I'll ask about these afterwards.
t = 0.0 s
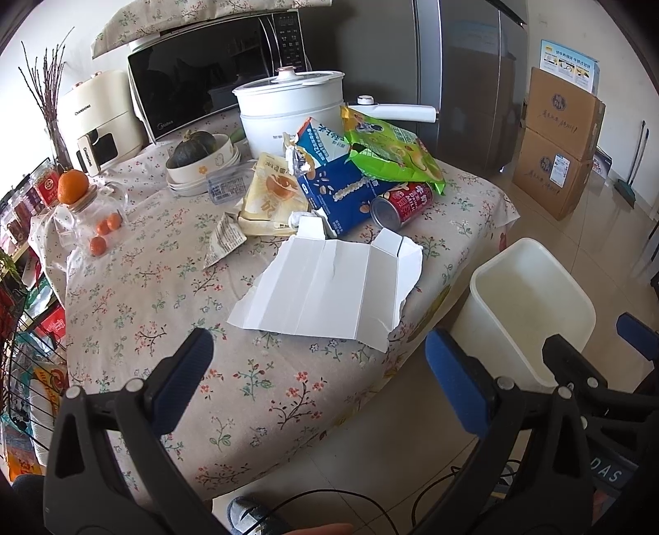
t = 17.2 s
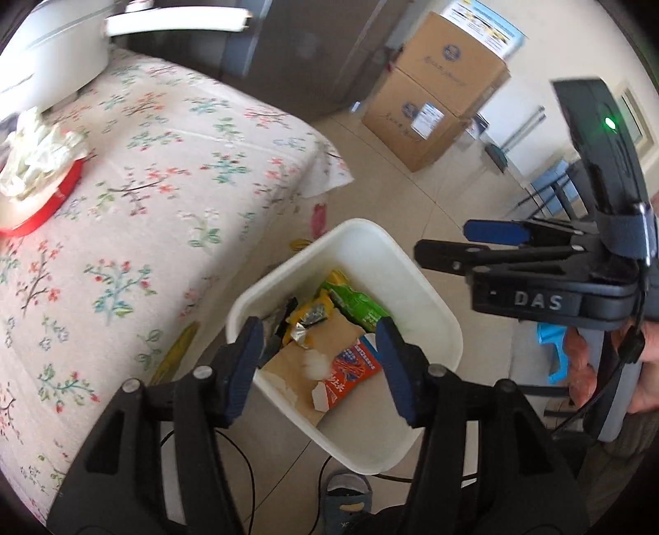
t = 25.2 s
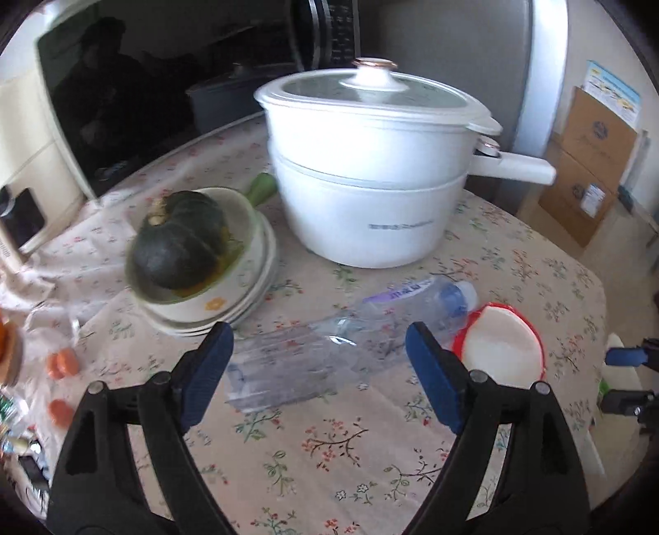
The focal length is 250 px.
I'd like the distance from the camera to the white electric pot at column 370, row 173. 18.2 cm.
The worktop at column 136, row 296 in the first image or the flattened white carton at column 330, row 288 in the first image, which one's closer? The flattened white carton.
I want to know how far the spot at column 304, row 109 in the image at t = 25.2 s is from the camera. 15.9 cm.
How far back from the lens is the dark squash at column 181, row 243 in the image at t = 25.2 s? 18.8 cm.
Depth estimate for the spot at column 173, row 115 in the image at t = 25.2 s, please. 23.6 cm.
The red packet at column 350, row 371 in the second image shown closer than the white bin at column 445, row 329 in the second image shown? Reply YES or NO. NO.
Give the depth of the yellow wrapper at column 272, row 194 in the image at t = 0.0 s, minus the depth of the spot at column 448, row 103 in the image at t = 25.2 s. 17.8 cm.
